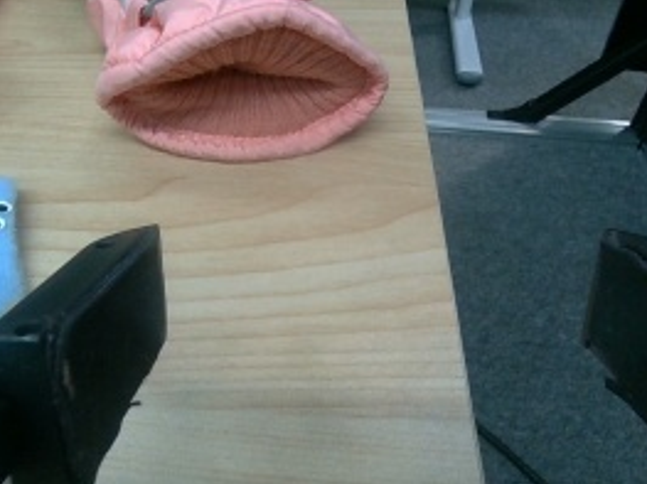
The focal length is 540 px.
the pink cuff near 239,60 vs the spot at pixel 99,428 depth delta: 104 millimeters.
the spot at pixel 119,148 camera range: 199 millimeters.
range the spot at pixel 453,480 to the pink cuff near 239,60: 138 millimeters.
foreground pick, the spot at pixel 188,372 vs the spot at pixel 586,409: The spot at pixel 188,372.
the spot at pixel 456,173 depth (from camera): 1182 millimeters.
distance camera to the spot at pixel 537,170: 1197 millimeters.
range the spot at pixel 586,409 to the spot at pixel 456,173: 559 millimeters.
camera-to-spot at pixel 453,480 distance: 119 millimeters.
